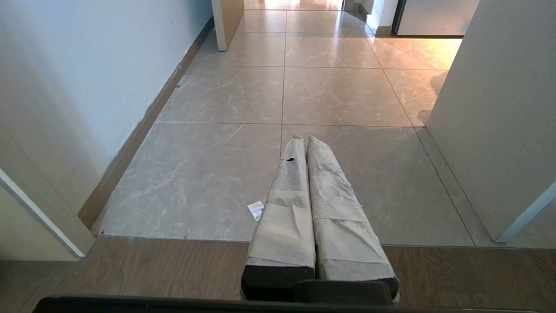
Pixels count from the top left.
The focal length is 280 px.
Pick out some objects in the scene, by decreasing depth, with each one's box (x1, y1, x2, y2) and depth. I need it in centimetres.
1. silver refrigerator: [393, 0, 479, 36]; 204.7 cm
2. wooden door: [212, 0, 244, 51]; 193.2 cm

